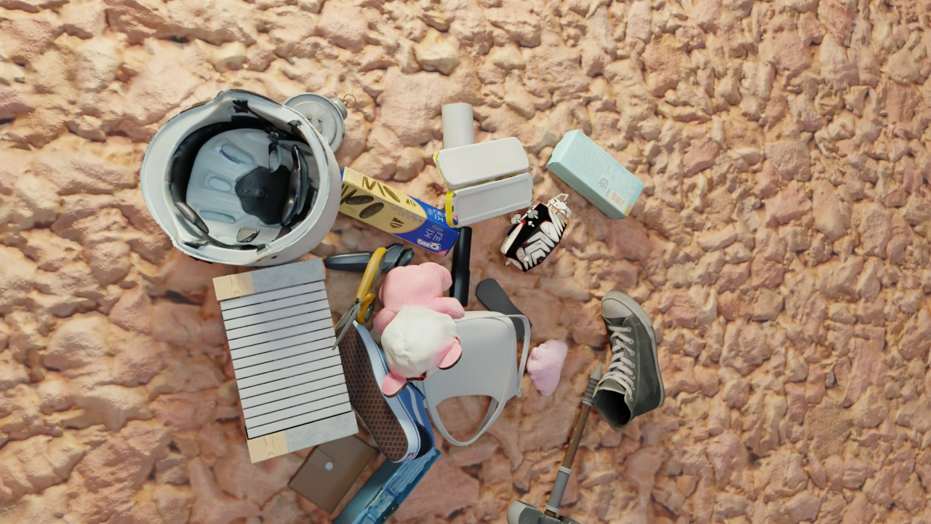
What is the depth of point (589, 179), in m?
1.179
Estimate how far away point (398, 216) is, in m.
1.034
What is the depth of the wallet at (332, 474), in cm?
104.8
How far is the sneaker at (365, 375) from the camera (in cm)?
103.1
